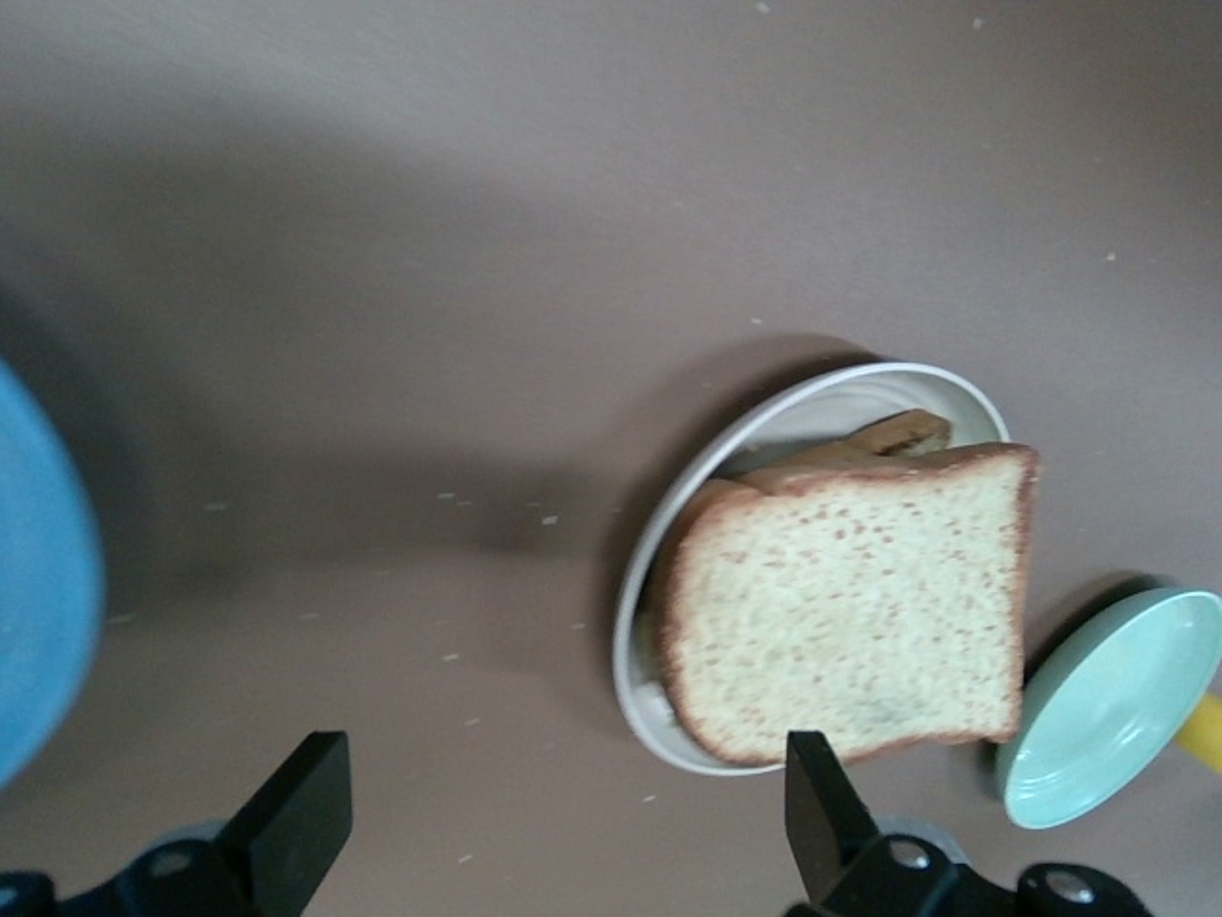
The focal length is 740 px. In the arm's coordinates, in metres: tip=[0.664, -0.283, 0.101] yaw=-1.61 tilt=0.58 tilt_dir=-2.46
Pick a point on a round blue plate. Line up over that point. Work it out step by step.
Round blue plate: at (52, 574)
Going straight down, the gripper lands at: (462, 517)
Gap right in the image ≈ -0.105 m
Gap up in the image ≈ 0.026 m, after correcting for the viewing angle (in raw pixels, the point is below the landing spot)
Image right, in the arm's axes = (cos(yaw), sin(yaw)) = (cos(-1.61), sin(-1.61)) = (-0.039, -0.999)
Image up, in the arm's axes = (-sin(yaw), cos(yaw)) = (0.999, -0.039)
Move = gap right * image right + gap up * image up = -0.105 * (-0.039, -0.999) + 0.026 * (0.999, -0.039) = (0.030, 0.104) m
Target = tip + move = (0.664, -0.283) + (0.030, 0.104) = (0.694, -0.179) m
Distance to move = sqrt(0.030^2 + 0.104^2) = 0.108 m
Lined up to begin with (within 0.02 m)? 0.108 >= 0.02, so no
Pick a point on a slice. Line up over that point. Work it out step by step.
Slice: at (842, 597)
Going straight down, the gripper lands at: (462, 517)
Gap right in the image ≈ 0.121 m
Gap up in the image ≈ -0.037 m
Image right, in the arm's axes = (cos(yaw), sin(yaw)) = (cos(-1.61), sin(-1.61)) = (-0.039, -0.999)
Image up, in the arm's axes = (-sin(yaw), cos(yaw)) = (0.999, -0.039)
Move = gap right * image right + gap up * image up = 0.121 * (-0.039, -0.999) + (-0.037) * (0.999, -0.039) = (-0.042, -0.119) m
Target = tip + move = (0.664, -0.283) + (-0.042, -0.119) = (0.622, -0.402) m
Distance to move = sqrt((-0.042)^2 + (-0.119)^2) = 0.126 m
Lined up to begin with (within 0.02 m)? 0.126 >= 0.02, so no
